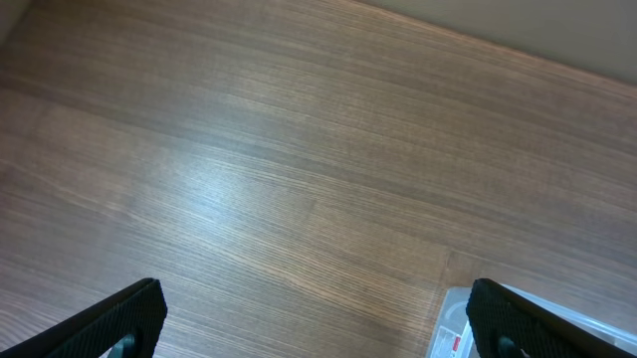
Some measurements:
Point (257,149) has a depth from the camera of 39.7 cm.
Measured in 3D, the distance from point (216,305) to point (48,264) is 20.4 cm.
A string stretched from point (67,95) to point (297,94) would measure 30.3 cm.
Point (306,32) sits 43.5 cm from the camera.
The range from the camera to point (256,209) is 38.0 cm.
